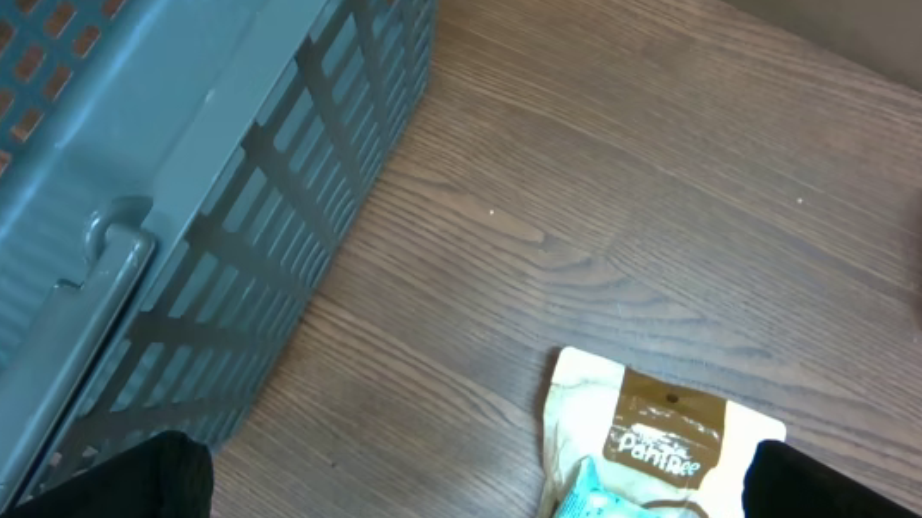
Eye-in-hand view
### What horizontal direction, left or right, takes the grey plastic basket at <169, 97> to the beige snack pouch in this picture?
right

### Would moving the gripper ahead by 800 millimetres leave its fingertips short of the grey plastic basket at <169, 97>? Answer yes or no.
No

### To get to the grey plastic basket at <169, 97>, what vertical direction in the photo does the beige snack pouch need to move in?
up

